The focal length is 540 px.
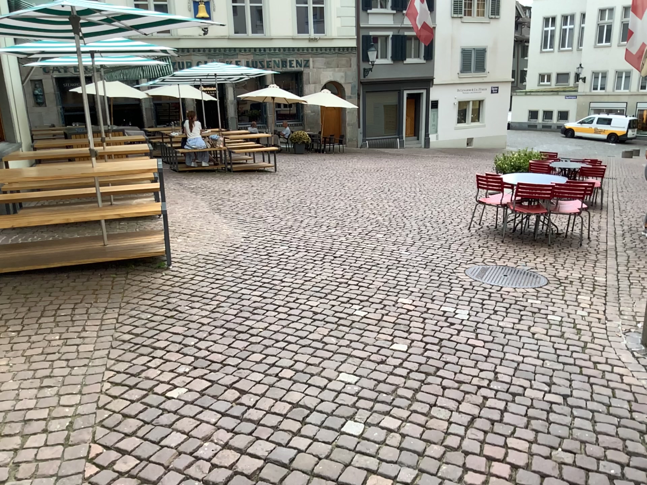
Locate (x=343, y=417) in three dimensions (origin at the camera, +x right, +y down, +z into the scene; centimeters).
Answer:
(12, 83, 257)

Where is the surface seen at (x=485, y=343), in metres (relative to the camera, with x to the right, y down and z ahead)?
(1.08, 0.65, 3.47)

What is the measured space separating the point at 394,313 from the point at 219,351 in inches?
53.2

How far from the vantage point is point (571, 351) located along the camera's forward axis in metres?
3.40

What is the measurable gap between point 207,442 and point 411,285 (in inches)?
103

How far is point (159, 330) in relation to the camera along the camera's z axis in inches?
139

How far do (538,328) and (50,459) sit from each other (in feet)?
10.1

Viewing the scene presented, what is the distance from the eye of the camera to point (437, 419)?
2572mm

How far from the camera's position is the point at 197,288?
4328 mm

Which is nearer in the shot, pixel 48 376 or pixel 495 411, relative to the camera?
pixel 495 411

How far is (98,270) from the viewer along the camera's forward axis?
4.79 metres

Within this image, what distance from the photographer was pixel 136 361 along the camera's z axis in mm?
3113

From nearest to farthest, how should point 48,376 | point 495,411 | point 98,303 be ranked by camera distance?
point 495,411
point 48,376
point 98,303

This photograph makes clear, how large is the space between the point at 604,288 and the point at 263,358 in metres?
3.23

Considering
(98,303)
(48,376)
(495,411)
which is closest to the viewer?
(495,411)

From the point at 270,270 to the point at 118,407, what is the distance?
7.41ft

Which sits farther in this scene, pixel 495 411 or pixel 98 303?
pixel 98 303

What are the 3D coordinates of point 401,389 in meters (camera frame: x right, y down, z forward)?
(0.44, 0.78, 2.84)

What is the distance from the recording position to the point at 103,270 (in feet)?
15.7

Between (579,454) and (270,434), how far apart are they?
1351 millimetres

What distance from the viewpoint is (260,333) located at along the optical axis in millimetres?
3514

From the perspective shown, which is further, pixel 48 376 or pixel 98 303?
pixel 98 303

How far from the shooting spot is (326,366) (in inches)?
121
